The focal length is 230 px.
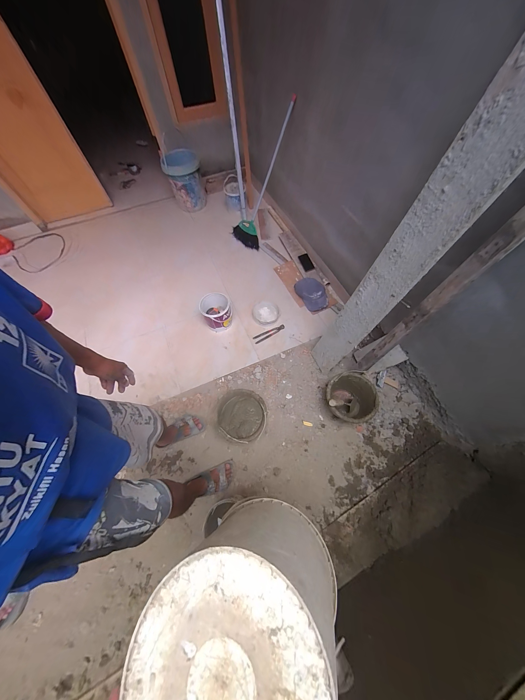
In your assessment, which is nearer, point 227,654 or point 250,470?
point 227,654

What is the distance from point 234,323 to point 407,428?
1101 mm

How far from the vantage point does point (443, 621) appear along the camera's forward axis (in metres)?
0.589

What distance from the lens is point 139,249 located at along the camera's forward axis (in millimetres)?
2007

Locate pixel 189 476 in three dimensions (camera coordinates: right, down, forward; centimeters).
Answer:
(-33.7, 58.4, 104.0)

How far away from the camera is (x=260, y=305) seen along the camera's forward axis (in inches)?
58.72

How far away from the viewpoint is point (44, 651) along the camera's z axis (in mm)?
819

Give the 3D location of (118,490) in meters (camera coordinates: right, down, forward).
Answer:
(-0.327, 0.319, 0.514)

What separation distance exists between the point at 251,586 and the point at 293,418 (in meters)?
0.883

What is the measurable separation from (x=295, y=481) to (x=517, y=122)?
1.258 meters

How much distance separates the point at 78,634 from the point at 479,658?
1.261m

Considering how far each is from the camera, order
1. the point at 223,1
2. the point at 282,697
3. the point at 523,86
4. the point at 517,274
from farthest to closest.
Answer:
the point at 223,1, the point at 517,274, the point at 523,86, the point at 282,697

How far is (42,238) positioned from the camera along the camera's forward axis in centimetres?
173.6

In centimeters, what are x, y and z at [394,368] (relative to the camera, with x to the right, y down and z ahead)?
(73.1, 10.4, 124.7)

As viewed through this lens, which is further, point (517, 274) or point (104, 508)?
point (517, 274)

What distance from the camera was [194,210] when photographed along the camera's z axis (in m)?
1.957

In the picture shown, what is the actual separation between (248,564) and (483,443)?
1.080 meters

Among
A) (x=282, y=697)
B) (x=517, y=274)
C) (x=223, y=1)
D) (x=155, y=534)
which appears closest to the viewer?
(x=282, y=697)

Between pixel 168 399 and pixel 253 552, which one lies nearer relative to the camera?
pixel 253 552

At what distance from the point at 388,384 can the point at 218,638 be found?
4.011 ft

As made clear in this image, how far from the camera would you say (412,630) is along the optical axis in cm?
59.9

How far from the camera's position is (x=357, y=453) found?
3.570ft

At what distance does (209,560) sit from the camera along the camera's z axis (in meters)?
0.331
